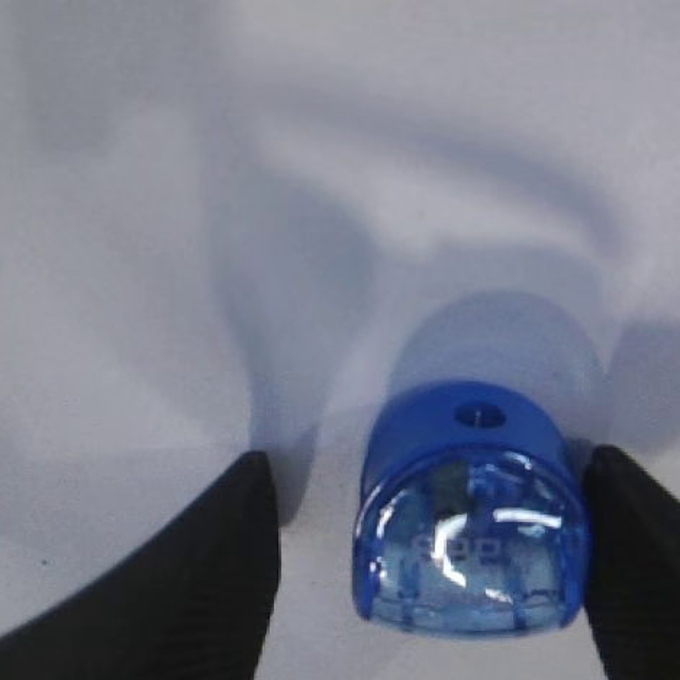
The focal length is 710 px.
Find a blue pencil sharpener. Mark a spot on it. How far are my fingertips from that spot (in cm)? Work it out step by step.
Where the fingertips would meet: pixel (424, 470), depth ≈ 12.1 cm
Blue pencil sharpener: pixel (471, 532), depth ≈ 10.7 cm
Forward = object depth − fingertip depth = 10.7 − 12.1 = -1.4 cm
Right of the fingertips ≈ 0.7 cm
Down from the fingertips ≈ 0.7 cm
Distance = √(forward² + right² + down²) = √((-1.4)² + 0.7² + 0.7²) = 1.7 cm
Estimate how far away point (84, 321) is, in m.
0.114
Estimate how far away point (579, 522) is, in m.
0.109
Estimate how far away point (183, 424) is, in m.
0.122
